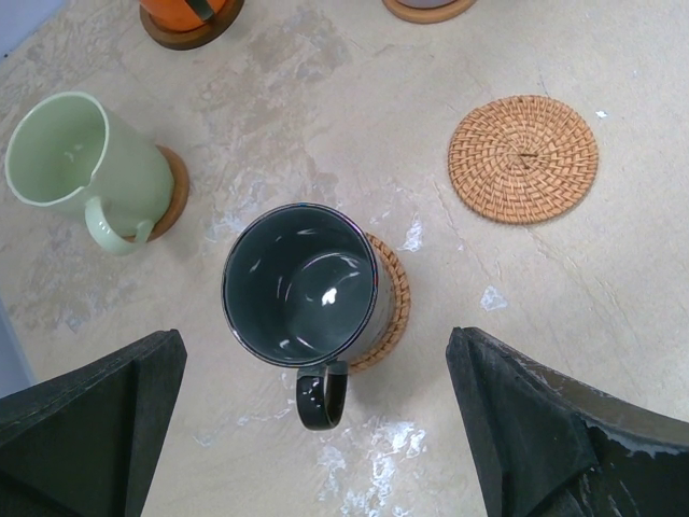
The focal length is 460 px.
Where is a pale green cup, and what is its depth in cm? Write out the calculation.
Location: (101, 171)
Edge pixels: (62, 213), (123, 120)
Apparent span = sqrt((123 - 62)^2 + (213 - 120)^2) = 111 px
Actual span ≈ 7.8 cm
Depth = focal length * actual span / apparent span = 460 * 7.8 / 111 = 32.3 cm
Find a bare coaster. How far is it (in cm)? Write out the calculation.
Location: (523, 148)
Edge pixels: (448, 159), (598, 159)
Apparent span = 598 - 448 = 150 px
Actual span ≈ 9.9 cm
Depth = focal length * actual span / apparent span = 460 * 9.9 / 150 = 30.4 cm
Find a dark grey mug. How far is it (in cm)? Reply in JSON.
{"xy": [307, 282], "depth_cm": 33.3}
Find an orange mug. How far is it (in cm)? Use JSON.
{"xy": [174, 21], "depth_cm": 40.7}
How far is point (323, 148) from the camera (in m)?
0.371
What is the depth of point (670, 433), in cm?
6.6
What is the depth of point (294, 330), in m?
0.331
